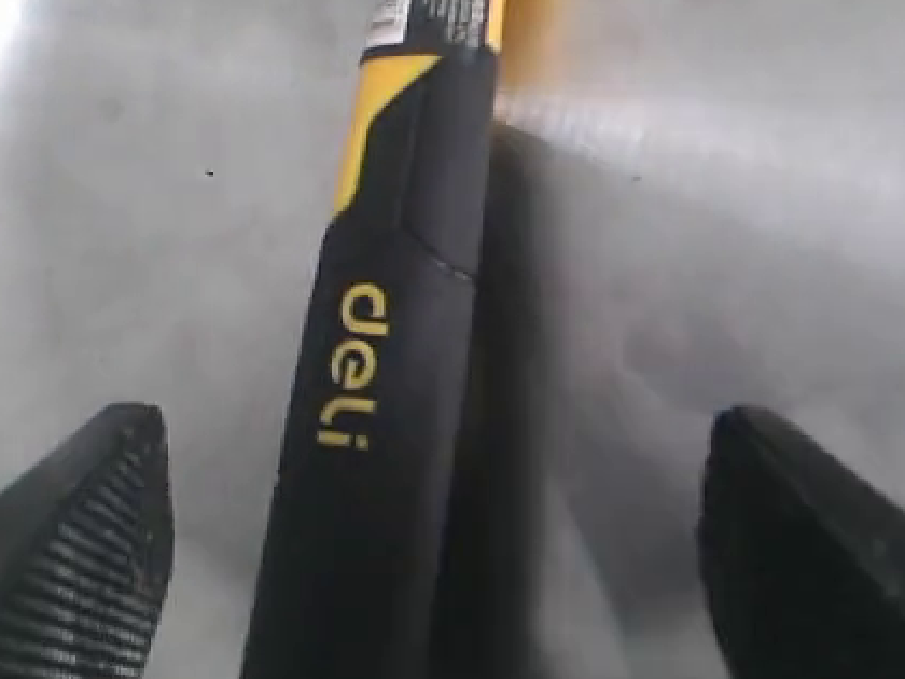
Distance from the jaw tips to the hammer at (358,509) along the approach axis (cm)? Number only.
3.4
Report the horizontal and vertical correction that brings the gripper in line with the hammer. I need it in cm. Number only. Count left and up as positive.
1.3, -2.9
